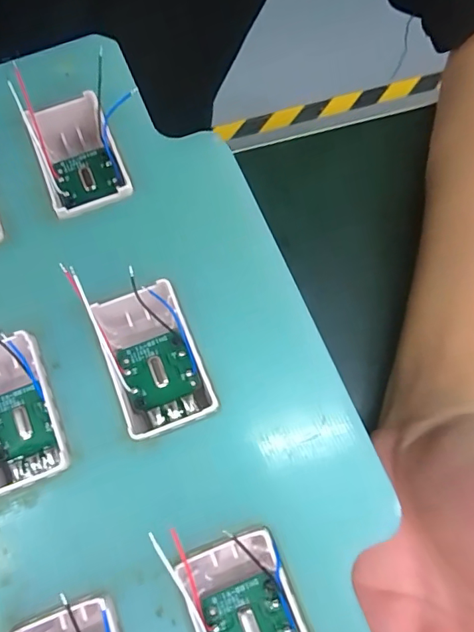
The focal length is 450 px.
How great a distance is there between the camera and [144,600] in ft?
0.257

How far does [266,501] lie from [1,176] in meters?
0.096

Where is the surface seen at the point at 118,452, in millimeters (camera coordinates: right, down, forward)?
(-24, 28, 88)

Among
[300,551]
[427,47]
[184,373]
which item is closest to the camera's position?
[300,551]

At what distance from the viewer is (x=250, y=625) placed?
0.277 ft

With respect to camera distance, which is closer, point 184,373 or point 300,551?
point 300,551

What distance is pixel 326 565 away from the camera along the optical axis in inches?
3.20

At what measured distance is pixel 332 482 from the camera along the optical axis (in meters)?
0.087

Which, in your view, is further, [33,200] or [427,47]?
[427,47]

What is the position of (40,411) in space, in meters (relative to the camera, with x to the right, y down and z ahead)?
(-0.044, 0.022, 0.098)

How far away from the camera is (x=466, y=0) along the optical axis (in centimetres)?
22.3

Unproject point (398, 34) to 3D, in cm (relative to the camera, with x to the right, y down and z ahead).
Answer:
(9.6, -16.8, 29.7)

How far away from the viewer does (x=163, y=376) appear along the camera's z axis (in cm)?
10.2

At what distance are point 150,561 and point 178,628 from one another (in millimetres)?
13

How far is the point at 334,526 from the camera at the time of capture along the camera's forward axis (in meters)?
0.083

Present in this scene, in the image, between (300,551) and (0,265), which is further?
(0,265)

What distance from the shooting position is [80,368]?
0.309 ft

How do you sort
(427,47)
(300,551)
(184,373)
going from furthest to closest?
(427,47), (184,373), (300,551)

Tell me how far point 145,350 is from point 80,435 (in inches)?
0.96

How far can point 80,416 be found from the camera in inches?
3.56

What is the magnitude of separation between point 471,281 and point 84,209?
162 millimetres

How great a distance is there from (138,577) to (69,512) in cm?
1.8
